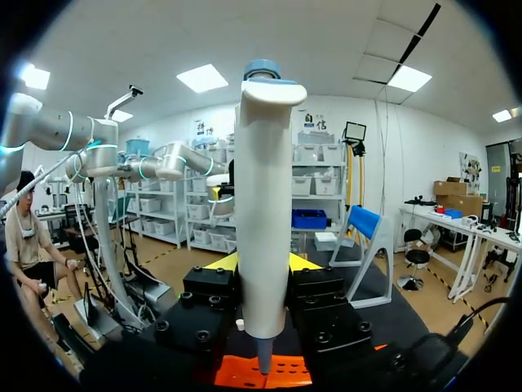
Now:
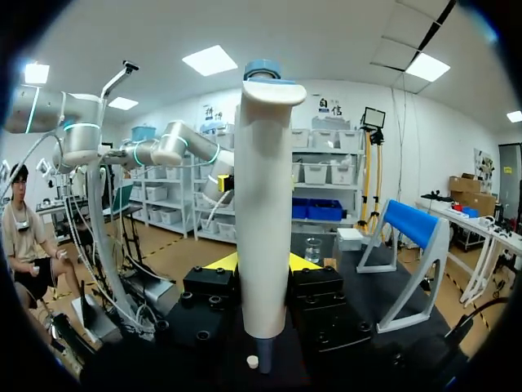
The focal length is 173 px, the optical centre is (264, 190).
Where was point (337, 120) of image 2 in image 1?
[321, 134]
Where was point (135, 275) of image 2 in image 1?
[135, 279]
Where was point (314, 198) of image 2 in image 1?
[300, 209]
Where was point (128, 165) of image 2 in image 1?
[132, 178]
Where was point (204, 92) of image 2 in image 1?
[196, 107]
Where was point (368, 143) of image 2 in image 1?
[350, 155]
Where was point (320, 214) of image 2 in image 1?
[305, 223]
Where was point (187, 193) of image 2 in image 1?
[180, 206]
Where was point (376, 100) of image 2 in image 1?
[359, 113]
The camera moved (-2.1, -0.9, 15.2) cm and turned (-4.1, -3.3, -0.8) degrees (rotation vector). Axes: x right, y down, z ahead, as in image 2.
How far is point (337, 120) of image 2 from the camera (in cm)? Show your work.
In image 1: (321, 134)
Lens distortion: too large to triangulate
Estimated depth ≈ 228.1 cm
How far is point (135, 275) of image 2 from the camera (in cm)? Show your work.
In image 1: (135, 279)
Lens distortion: too large to triangulate
Estimated depth ≈ 91.0 cm
